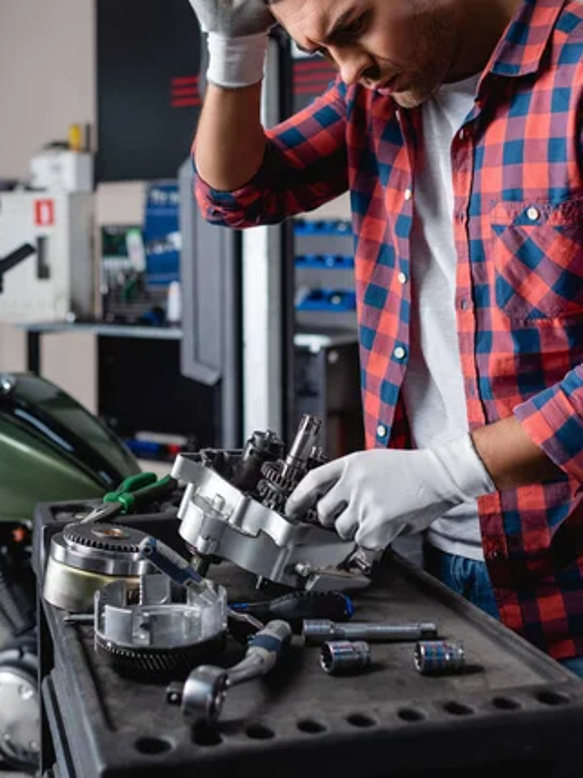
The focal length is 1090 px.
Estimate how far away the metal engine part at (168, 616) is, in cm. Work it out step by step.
Edges: (153, 538), (153, 677)
Actual size across the line of sight ≈ 9.6 cm
Size in the image = 677 - 538 = 139 px
Depth = focal length · actual size / size in the image = 1090 · 9.6 / 139 = 75.3 cm
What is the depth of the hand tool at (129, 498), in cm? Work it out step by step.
Edges: (82, 517), (176, 482)
Actual size across the line of sight ≈ 10.2 cm
Size in the image = √((176 - 82)² + (517 - 482)²) = 100 px
Depth = focal length · actual size / size in the image = 1090 · 10.2 / 100 = 111.2 cm
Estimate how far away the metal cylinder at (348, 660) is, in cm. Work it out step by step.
Edges: (320, 657), (370, 657)
Actual size across the line of sight ≈ 3.5 cm
Size in the image = 370 - 320 = 50 px
Depth = focal length · actual size / size in the image = 1090 · 3.5 / 50 = 76.3 cm
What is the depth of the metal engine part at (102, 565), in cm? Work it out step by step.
Edges: (45, 567), (150, 567)
Actual size across the line of sight ≈ 8.3 cm
Size in the image = 150 - 45 = 105 px
Depth = focal length · actual size / size in the image = 1090 · 8.3 / 105 = 86.2 cm
